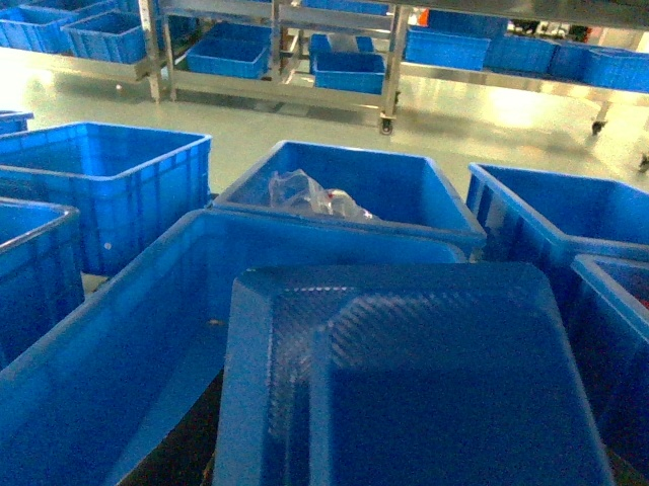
camera range gap the spot at (512,228) over the spot at (69,291) ... 19.9cm.
the spot at (52,220) camera distance ... 46.1cm.
depth at the spot at (5,148) ... 74.0cm.
far object the spot at (202,268) vs the spot at (618,333) ... The spot at (202,268).
distance from the spot at (52,220) to the spot at (512,228) ... 64.7cm.
